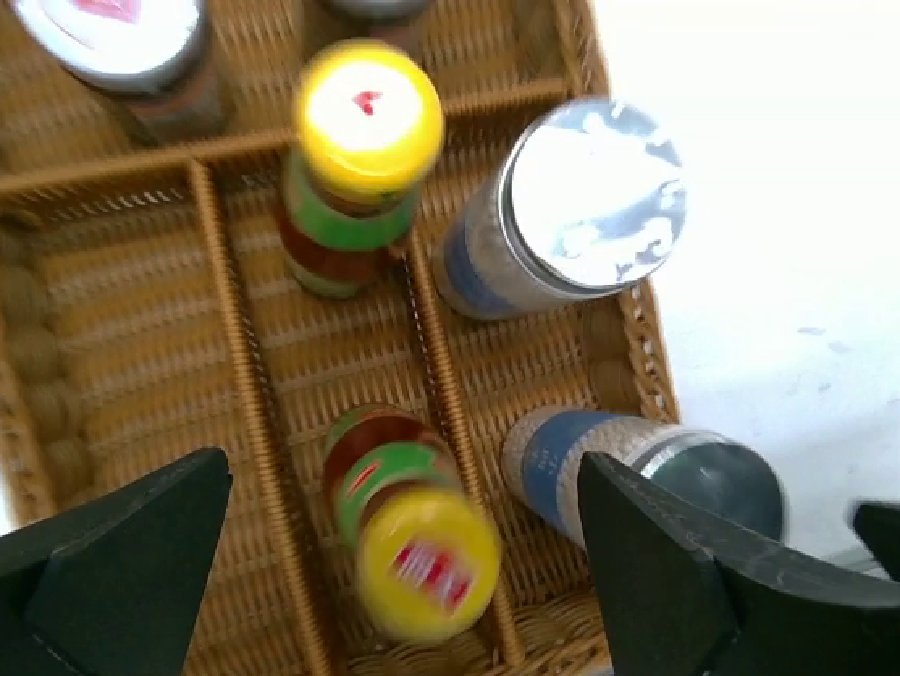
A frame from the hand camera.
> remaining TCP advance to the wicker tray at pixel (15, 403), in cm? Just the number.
7.7
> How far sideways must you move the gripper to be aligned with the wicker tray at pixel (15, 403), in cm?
16.2 to the left
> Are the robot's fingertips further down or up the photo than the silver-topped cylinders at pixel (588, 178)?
down
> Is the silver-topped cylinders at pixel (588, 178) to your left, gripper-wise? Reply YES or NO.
NO
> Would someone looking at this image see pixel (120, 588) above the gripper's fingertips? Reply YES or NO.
NO
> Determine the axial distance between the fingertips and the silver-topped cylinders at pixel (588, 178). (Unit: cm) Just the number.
8.9
